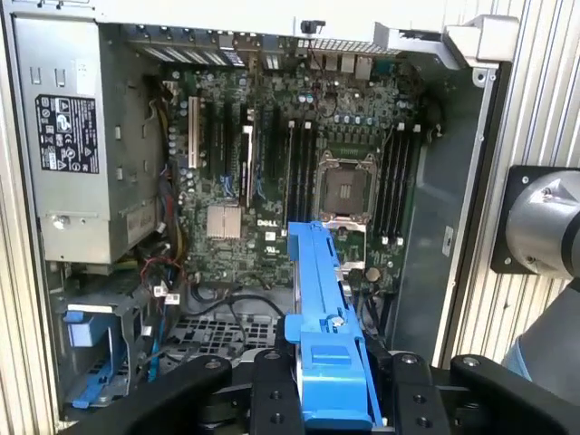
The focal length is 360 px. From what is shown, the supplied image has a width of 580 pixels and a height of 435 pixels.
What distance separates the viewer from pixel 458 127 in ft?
1.219

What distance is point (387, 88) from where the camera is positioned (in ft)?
1.446

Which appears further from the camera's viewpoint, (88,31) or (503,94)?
(503,94)

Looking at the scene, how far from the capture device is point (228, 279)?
51.1 cm

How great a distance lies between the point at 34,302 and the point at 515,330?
658mm

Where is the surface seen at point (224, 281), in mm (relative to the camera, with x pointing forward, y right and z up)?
(511, -93, -84)

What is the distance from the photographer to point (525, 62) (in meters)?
0.463

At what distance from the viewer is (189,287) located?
20.45 inches

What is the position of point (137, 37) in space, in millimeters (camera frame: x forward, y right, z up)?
(316, -136, 165)

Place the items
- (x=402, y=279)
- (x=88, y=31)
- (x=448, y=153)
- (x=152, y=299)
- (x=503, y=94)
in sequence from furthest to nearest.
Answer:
1. (x=402, y=279)
2. (x=152, y=299)
3. (x=448, y=153)
4. (x=503, y=94)
5. (x=88, y=31)

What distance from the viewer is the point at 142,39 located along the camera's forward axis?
31.7 centimetres

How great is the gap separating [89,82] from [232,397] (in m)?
0.300

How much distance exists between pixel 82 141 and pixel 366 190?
329mm

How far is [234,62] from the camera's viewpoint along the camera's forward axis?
40.5 cm

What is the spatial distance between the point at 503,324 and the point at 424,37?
469 millimetres

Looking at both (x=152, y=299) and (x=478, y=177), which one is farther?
(x=152, y=299)

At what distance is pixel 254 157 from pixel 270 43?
12.2 centimetres

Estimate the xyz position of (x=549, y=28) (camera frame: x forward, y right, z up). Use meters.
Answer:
(0.454, 0.332, 0.248)

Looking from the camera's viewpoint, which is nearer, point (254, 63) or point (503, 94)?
point (503, 94)

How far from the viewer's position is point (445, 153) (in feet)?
1.324

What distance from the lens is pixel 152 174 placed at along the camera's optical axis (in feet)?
1.412

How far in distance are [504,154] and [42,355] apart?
2.011 feet

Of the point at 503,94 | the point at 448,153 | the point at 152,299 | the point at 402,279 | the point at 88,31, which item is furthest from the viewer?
the point at 402,279
